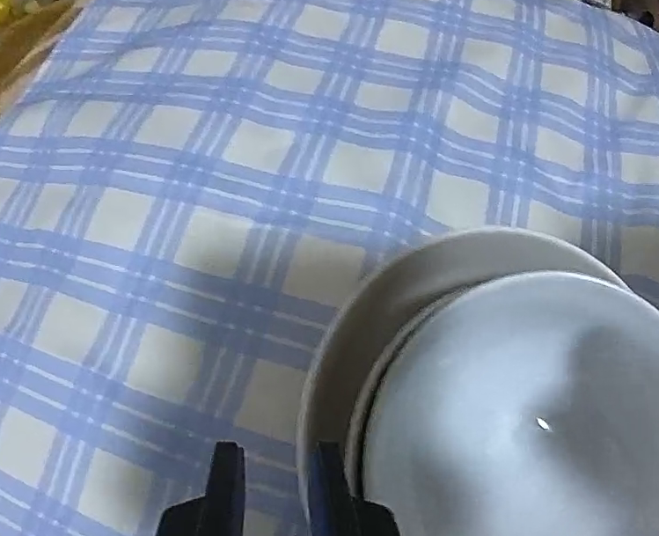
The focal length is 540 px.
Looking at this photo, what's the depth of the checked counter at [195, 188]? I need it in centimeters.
24.9cm
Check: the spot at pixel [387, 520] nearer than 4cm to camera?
no
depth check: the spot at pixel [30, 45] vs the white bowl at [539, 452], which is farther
the spot at pixel [30, 45]
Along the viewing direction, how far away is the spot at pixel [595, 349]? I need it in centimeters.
14.9cm
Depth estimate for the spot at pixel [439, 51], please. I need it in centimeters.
29.9cm
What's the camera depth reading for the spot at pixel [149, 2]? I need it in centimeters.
34.7cm
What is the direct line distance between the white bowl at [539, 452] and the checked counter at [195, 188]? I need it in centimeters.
18.6cm
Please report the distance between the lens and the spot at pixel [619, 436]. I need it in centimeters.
14.3cm
